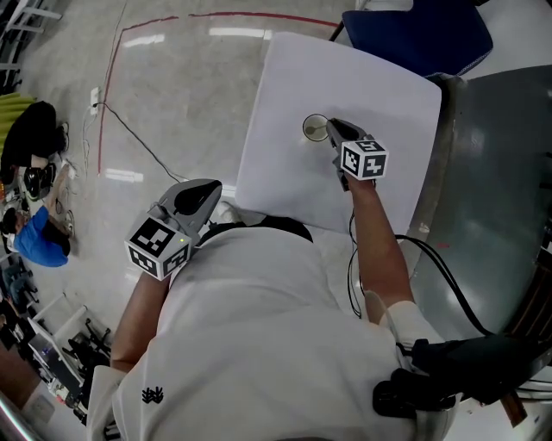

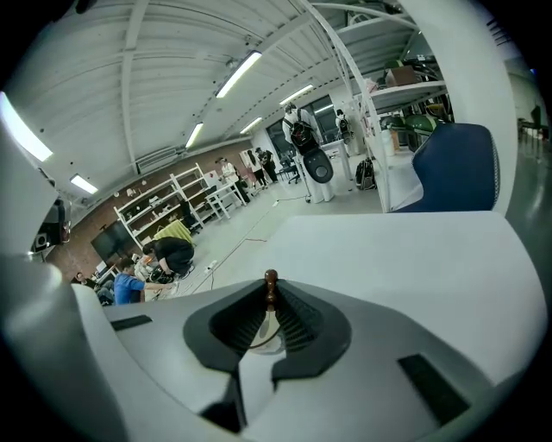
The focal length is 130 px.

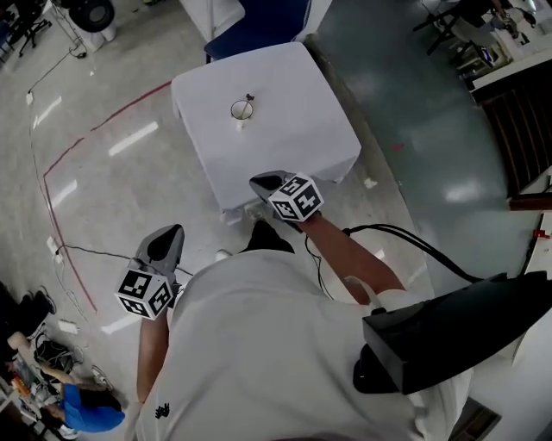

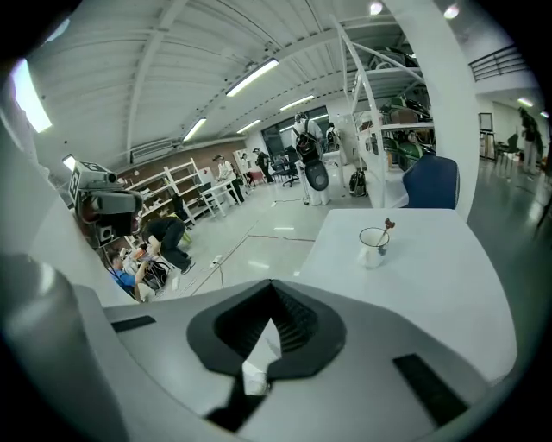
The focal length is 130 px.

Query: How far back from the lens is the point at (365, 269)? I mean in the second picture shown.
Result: That's 0.19 m.
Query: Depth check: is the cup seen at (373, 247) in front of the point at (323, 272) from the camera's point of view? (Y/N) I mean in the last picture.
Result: Y
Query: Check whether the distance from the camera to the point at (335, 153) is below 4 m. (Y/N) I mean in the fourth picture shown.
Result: Y
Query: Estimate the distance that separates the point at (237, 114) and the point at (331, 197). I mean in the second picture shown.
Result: That's roughly 4.35 m.
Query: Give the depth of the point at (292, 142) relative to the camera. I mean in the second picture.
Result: That's 1.66 m.
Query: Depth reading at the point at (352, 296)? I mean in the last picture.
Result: About 0.27 m.
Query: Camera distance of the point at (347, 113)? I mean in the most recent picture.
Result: Looks like 3.82 m.
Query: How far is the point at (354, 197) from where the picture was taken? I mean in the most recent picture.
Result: Maybe 2.08 m.
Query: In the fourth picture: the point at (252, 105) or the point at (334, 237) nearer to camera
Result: I'd say the point at (334, 237).
